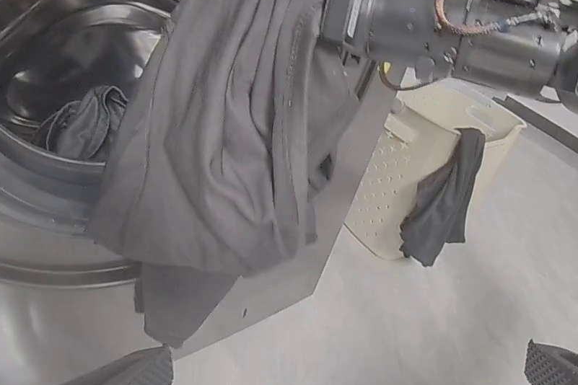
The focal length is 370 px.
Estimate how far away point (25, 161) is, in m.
0.258
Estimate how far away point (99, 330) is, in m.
0.339
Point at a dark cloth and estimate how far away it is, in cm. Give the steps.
Position in the image: (442, 202)
Edge pixels: (419, 263), (476, 128)
Size in the image = sqrt((476 - 419)^2 + (263 - 128)^2) = 147 px
Actual size: about 28.1 cm
Distance from the camera = focal length * actual size / size in the image = 370 * 28.1 / 147 = 70.7 cm
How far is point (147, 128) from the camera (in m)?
0.244
